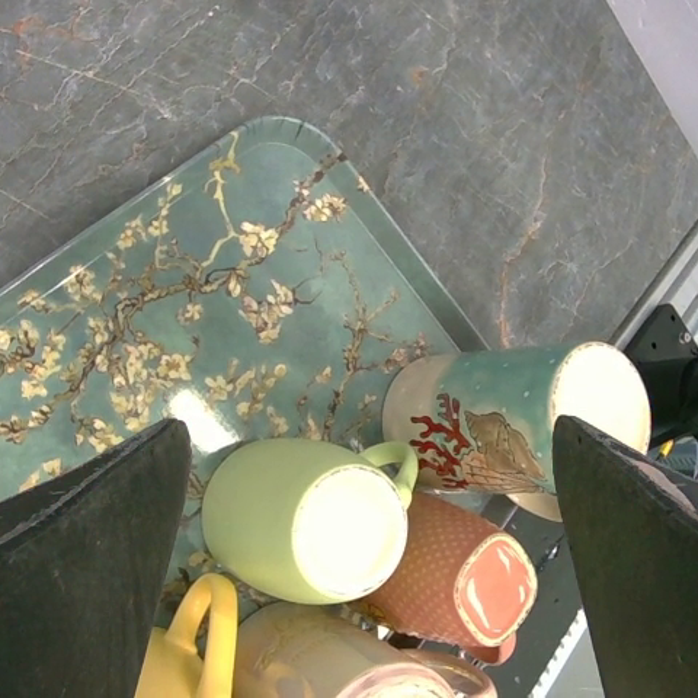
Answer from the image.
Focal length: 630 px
Input: can u tell if the yellow mug at [175, 662] is left or right of gripper
Output: left
Input: Is it the blossom-patterned tray at [231, 311] or the green mug at [304, 516] that's closer to the gripper fingers?
Output: green mug
